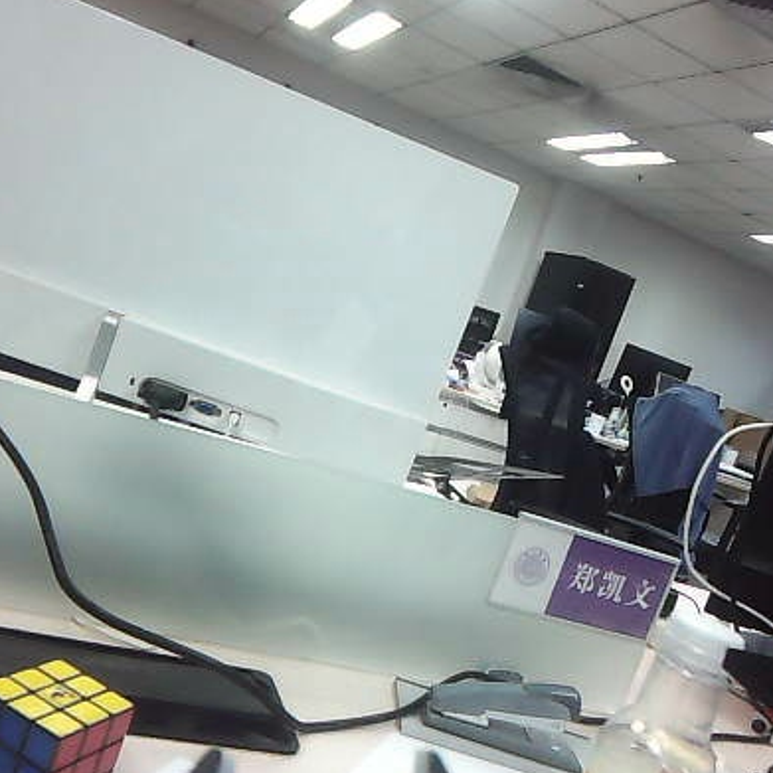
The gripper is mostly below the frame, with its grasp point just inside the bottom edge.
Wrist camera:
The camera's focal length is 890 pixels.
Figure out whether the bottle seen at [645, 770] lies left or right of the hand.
right
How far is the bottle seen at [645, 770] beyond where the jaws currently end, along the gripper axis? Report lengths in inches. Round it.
about 10 inches
